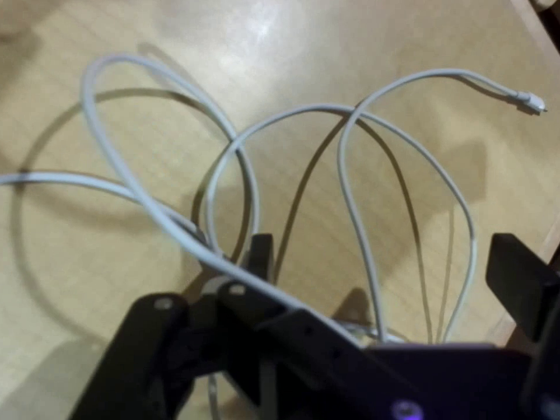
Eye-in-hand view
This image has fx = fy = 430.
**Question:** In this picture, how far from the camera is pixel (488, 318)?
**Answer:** Approximately 23.7cm.

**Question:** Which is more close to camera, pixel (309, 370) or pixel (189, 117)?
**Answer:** Pixel (309, 370).

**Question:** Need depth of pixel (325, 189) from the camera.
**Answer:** Approximately 19.3cm.

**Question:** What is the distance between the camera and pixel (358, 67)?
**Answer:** Approximately 20.0cm.

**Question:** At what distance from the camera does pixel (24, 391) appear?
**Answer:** Approximately 14.6cm.

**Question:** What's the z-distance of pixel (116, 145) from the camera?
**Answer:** Approximately 15.7cm.

